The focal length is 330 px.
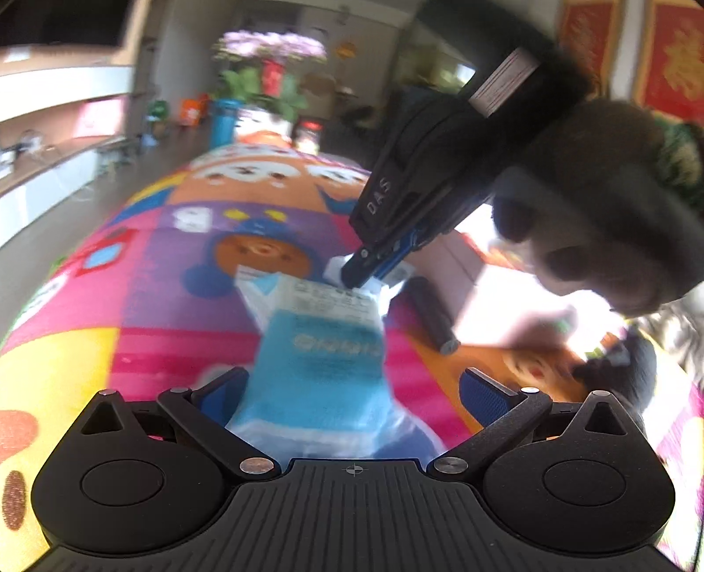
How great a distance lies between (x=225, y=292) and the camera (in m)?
0.224

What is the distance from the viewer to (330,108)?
3.485 m

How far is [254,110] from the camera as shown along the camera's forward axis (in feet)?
3.339

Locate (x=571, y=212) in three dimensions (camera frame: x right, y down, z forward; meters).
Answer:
(0.089, -0.032, 0.110)

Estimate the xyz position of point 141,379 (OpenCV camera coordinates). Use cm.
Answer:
(-10.9, 4.6, 14.0)

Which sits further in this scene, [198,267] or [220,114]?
[220,114]

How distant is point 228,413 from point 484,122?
15.1cm

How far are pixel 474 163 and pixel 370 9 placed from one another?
562.4cm

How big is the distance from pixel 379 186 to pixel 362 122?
4.088 metres

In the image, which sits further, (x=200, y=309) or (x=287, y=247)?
(x=287, y=247)

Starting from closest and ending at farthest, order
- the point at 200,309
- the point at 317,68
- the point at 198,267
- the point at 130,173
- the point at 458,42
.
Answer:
the point at 458,42, the point at 200,309, the point at 198,267, the point at 130,173, the point at 317,68

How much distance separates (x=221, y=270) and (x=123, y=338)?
102 mm

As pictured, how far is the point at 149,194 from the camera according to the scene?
14.61 inches

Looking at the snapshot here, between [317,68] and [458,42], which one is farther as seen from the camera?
[317,68]

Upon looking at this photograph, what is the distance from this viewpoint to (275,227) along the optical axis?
0.324m

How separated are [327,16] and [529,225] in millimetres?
5780

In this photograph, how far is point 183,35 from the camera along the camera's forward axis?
7.312ft

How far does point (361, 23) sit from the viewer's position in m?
3.907

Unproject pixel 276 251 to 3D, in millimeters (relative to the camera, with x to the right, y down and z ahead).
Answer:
(-70, -36, 295)

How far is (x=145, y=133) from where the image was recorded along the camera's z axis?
2113 millimetres

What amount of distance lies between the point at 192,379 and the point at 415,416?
126 mm

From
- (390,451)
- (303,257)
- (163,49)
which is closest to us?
(390,451)

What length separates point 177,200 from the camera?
0.327 metres
